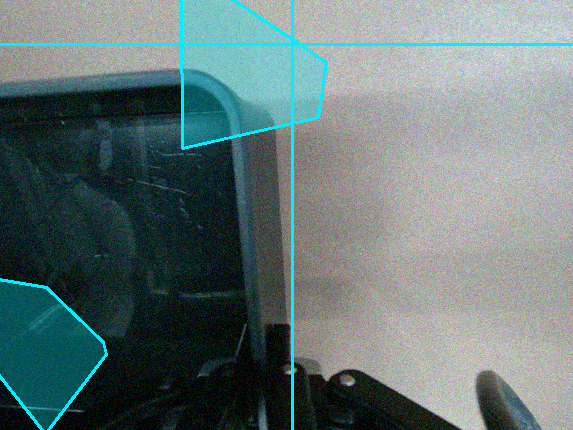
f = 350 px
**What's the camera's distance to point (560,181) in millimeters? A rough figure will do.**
approximately 173 mm

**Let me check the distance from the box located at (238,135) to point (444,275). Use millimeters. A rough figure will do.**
approximately 157 mm

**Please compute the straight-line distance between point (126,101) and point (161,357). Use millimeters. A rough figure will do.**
approximately 165 mm

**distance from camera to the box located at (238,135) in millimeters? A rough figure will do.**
approximately 92 mm

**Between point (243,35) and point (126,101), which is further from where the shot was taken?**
point (243,35)

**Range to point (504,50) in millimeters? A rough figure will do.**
approximately 159 mm

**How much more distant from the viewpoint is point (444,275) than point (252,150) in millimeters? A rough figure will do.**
approximately 95 mm

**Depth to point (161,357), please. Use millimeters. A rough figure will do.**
approximately 224 mm

